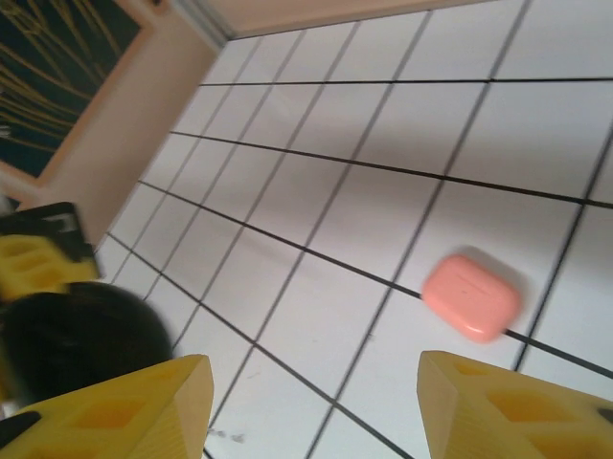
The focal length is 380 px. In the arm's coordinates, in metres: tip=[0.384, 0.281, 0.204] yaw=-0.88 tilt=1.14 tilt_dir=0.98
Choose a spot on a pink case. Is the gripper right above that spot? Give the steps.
Pink case: pixel (463, 292)
Where the gripper would land: (481, 438)
Offset right in the image ≈ 0.014 m, after correcting for the viewing angle (in raw pixels, the point is left of the landing spot)
Offset up in the image ≈ 0.082 m
Image right, in the arm's axes = (cos(yaw), sin(yaw)) = (cos(-0.88), sin(-0.88)) = (0.637, -0.771)
Image up, in the arm's axes = (-sin(yaw), cos(yaw)) = (0.771, 0.637)
Move = offset right × image right + offset up × image up = 0.014 × (0.637, -0.771) + 0.082 × (0.771, 0.637) = (0.072, 0.041) m
Goal = tip + move = (0.384, 0.281) + (0.072, 0.041) = (0.456, 0.322) m
Length of the move = √(0.072² + 0.041²) = 0.083 m
Lined up (within 0.02 m)? 0.083 ≥ 0.02, so no
